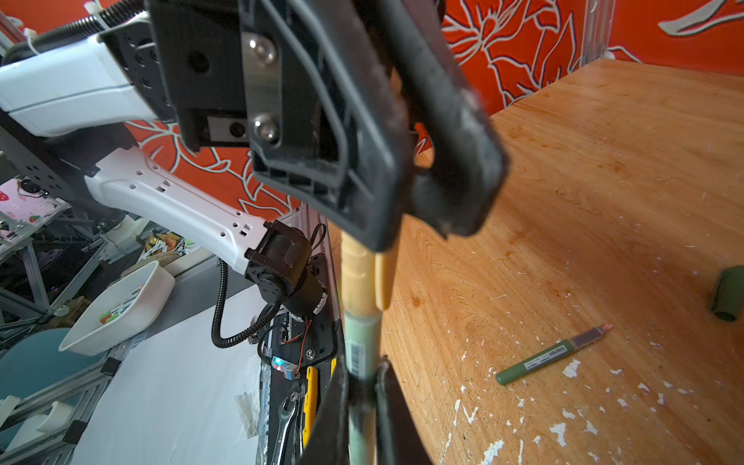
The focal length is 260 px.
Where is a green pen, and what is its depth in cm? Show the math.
Pixel: (572, 344)
Edges: (497, 381), (612, 324)
Size in the image = √((612 - 497)² + (381 - 324)²) = 128 px
True size ≈ 12.8 cm
Depth = focal length × true size / size in the image = 260 × 12.8 / 128 = 26.0 cm
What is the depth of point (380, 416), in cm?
7.4
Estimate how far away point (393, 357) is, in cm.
33.4
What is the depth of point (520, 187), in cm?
43.7
